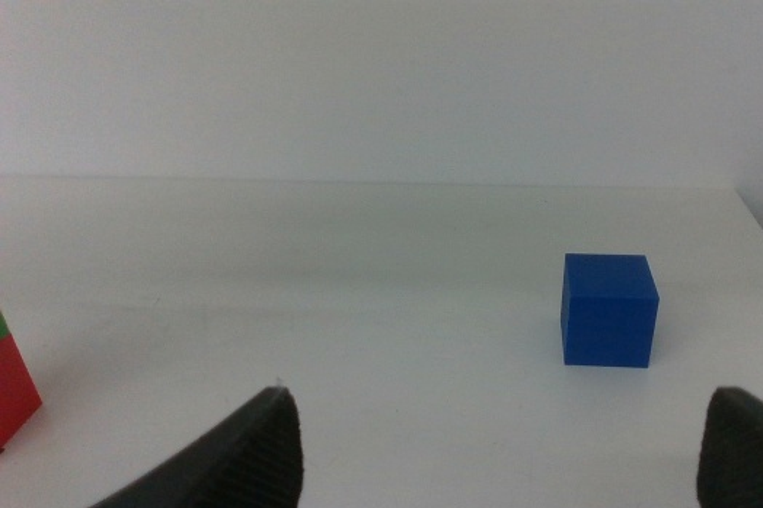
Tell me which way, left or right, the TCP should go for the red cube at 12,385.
left

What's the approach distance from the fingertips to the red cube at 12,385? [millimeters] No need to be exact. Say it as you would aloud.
one hundred ninety-five millimetres

